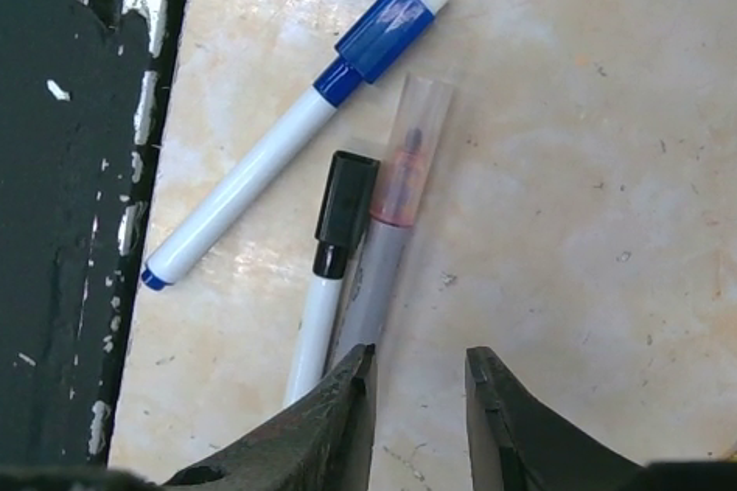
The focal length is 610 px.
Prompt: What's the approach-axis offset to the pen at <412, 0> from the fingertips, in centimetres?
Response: 6.1 cm

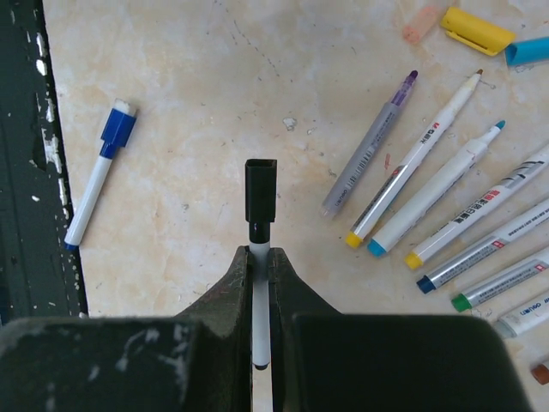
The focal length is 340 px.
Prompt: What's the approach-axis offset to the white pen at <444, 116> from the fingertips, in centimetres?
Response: 9.1 cm

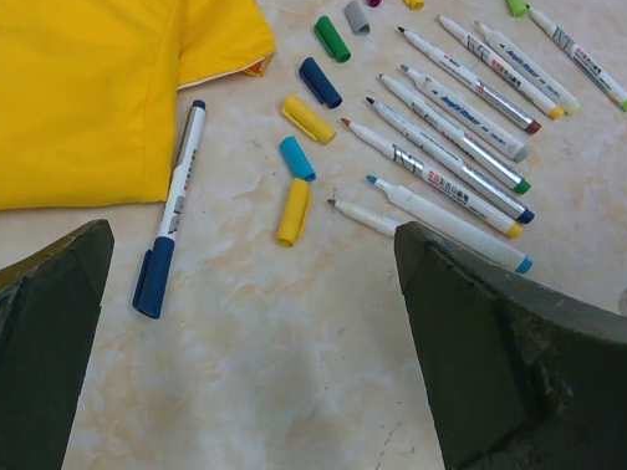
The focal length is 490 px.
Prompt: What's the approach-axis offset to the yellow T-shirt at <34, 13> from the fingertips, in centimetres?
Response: 16.1 cm

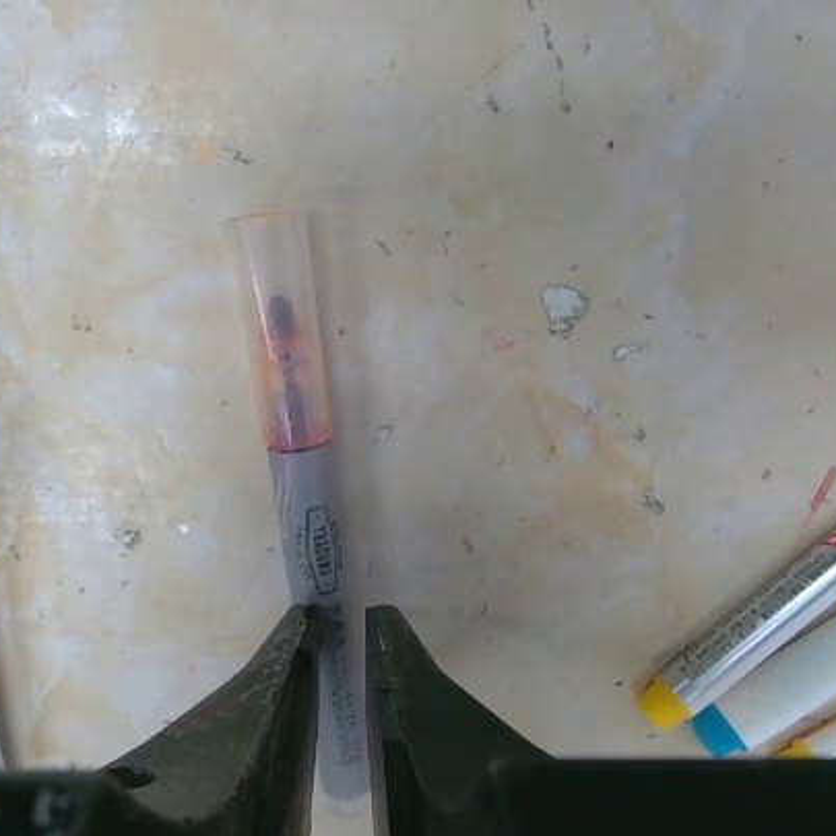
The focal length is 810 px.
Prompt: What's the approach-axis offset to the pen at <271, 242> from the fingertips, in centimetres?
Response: 4.0 cm

